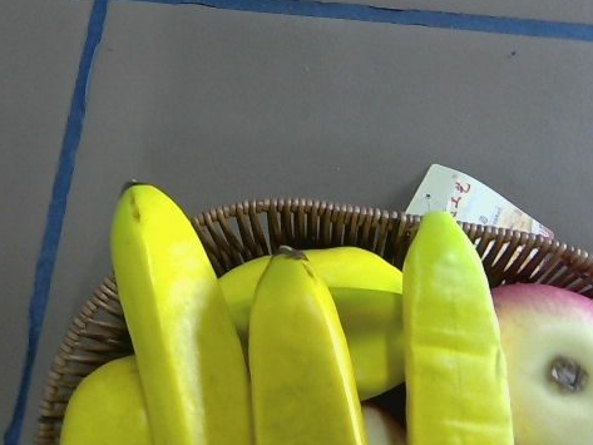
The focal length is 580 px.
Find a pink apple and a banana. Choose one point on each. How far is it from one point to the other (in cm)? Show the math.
Pink apple: pixel (572, 355), depth: about 22.1 cm
Banana: pixel (191, 357), depth: about 21.4 cm
Gap in the image plane: about 14.5 cm
Depth gap = 22.1 - 21.4 = 0.7 cm
Distance = sqrt(gap in the image plane^2 + depth gap^2) = sqrt(14.5^2 + 0.7^2) = 14.5 cm
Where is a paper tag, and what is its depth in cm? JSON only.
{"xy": [449, 191], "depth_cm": 30.9}
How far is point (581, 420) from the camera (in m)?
0.213
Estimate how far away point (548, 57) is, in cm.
32.8
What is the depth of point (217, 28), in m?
0.346
